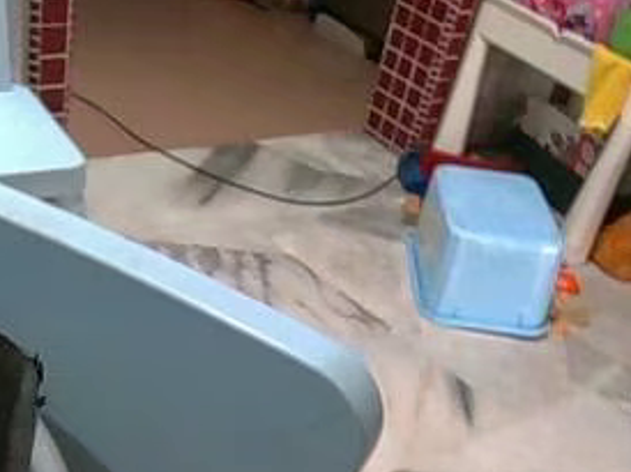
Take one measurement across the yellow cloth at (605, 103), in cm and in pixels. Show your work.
True size ≈ 14.6 cm
Edge pixels: (600, 134), (615, 53)
Apparent size = √((615 − 600)² + (134 − 53)²) = 82 px
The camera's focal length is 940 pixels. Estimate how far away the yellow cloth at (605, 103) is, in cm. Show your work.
Distance from the camera = focal length × true size ÷ apparent size = 940 × 14.6 ÷ 82 = 167.4 cm
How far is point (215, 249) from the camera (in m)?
1.683
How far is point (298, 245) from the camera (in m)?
1.752
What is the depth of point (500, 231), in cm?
157.3
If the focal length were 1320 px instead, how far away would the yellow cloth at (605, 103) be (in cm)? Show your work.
Distance from the camera = focal length × true size ÷ apparent size = 1320 × 14.6 ÷ 82 = 235.0 cm
